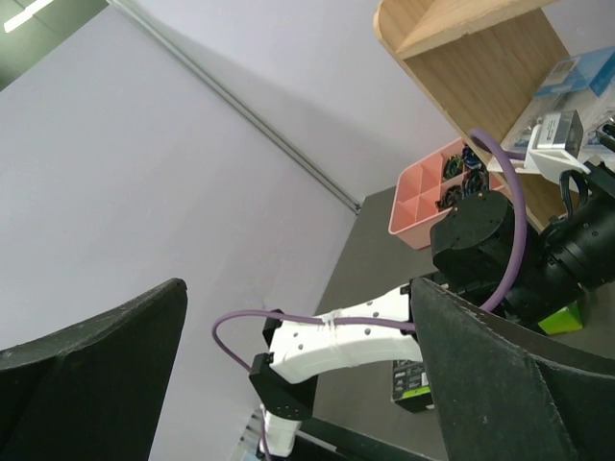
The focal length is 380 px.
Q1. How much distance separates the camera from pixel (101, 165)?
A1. Roughly 91.5 centimetres.

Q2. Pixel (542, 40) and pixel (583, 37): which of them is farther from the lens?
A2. Pixel (583, 37).

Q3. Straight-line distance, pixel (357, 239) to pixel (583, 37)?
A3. Roughly 70.1 centimetres.

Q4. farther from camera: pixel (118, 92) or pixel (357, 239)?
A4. Pixel (357, 239).

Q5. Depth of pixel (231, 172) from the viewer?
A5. Roughly 110.7 centimetres.

